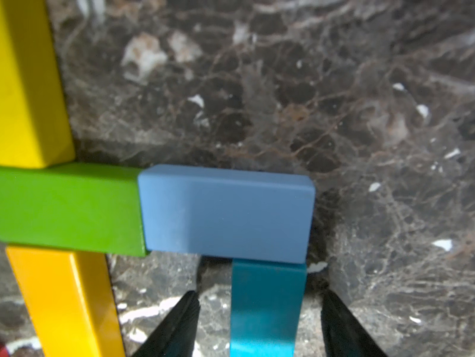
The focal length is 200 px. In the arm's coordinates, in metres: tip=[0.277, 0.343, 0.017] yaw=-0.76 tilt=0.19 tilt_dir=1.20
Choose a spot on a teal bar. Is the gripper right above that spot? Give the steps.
Teal bar: at (266, 309)
Spot straight below the gripper: (259, 296)
Offset right in the picture ≈ 0.004 m
Offset up in the picture ≈ 0.004 m
Picture right, in the arm's axes = (cos(yaw), sin(yaw)) = (cos(-0.76), sin(-0.76)) = (0.725, -0.689)
Picture up, in the arm's axes = (-sin(yaw), cos(yaw)) = (0.689, 0.725)
Move = offset right × picture right + offset up × picture up = 0.004 × (0.725, -0.689) + 0.004 × (0.689, 0.725) = (0.006, 0.000) m
Goal = tip + move = (0.277, 0.343) + (0.006, 0.000) = (0.283, 0.343) m
Distance to move = √(0.006² + 0.000²) = 0.006 m
Lined up (within 0.02 m)? 0.006 < 0.02, so yes
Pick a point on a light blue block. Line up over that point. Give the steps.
Light blue block: at (226, 212)
Spot straight below the gripper: (259, 296)
Offset right in the picture ≈ -0.011 m
Offset up in the picture ≈ 0.046 m
Picture right, in the arm's axes = (cos(yaw), sin(yaw)) = (cos(-0.76), sin(-0.76)) = (0.725, -0.689)
Picture up, in the arm's axes = (-sin(yaw), cos(yaw)) = (0.689, 0.725)
Move = offset right × picture right + offset up × picture up = -0.011 × (0.725, -0.689) + 0.046 × (0.689, 0.725) = (0.024, 0.041) m
Goal = tip + move = (0.277, 0.343) + (0.024, 0.041) = (0.301, 0.384) m
Distance to move = √(0.024² + 0.041²) = 0.048 m
Lined up before the move (within 0.02 m)? 0.048 ≥ 0.02, so no
